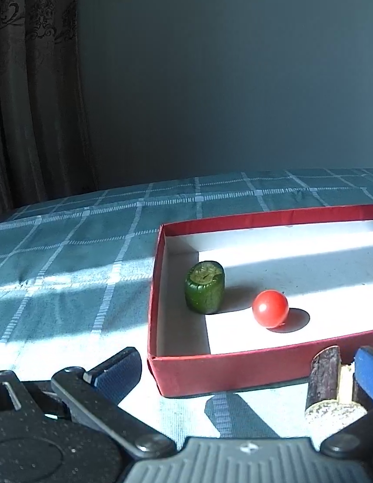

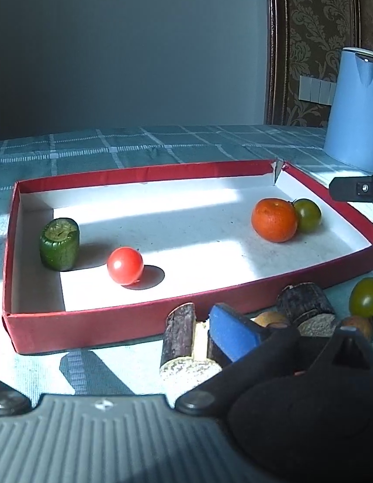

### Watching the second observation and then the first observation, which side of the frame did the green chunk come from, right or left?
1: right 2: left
2: left

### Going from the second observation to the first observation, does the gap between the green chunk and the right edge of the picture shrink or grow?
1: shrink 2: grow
1: shrink

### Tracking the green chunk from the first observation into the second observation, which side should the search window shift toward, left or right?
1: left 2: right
1: left

